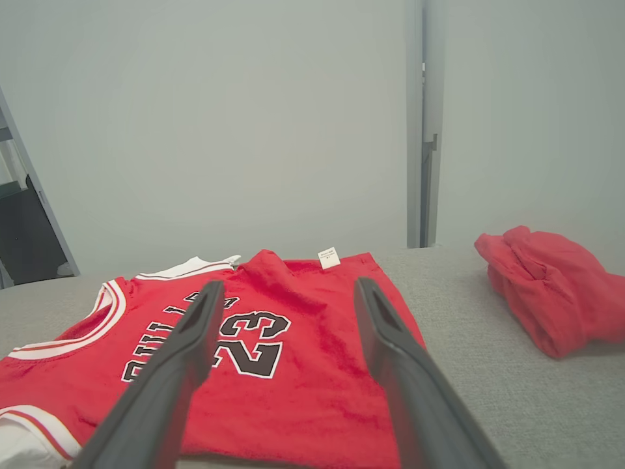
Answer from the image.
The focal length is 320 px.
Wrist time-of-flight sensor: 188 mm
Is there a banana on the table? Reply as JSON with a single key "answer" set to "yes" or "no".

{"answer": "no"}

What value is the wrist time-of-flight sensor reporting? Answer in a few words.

188 mm

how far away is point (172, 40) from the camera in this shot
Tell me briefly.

Depth: 69cm.

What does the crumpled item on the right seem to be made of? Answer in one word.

Fabric

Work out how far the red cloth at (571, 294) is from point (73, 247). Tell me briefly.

About 110cm, straight-line.

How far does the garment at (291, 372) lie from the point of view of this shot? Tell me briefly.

Looks like 27cm.

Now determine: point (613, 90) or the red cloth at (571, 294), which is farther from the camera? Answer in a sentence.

I think point (613, 90).

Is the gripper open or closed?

The gripper is open.

